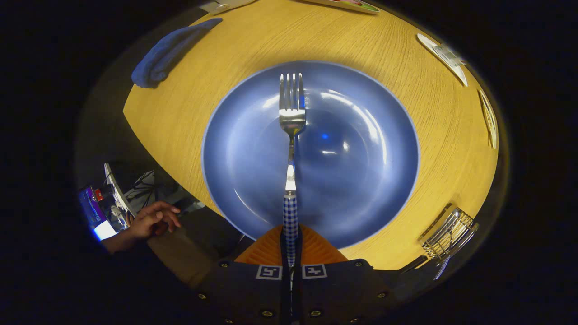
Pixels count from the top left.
blue plate in view: YES
lens-to-point at 378,205 distance: 13.0 centimeters
